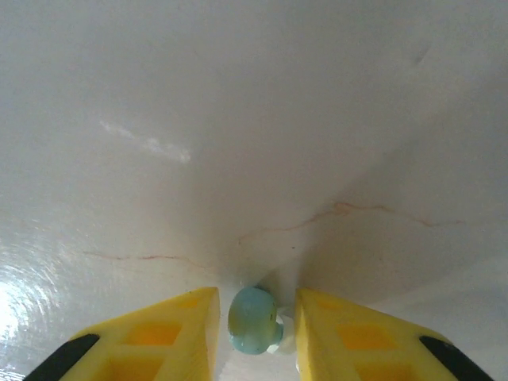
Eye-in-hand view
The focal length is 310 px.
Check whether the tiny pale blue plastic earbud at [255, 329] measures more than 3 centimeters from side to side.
No.
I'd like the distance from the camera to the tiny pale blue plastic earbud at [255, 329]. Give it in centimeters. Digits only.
8.7
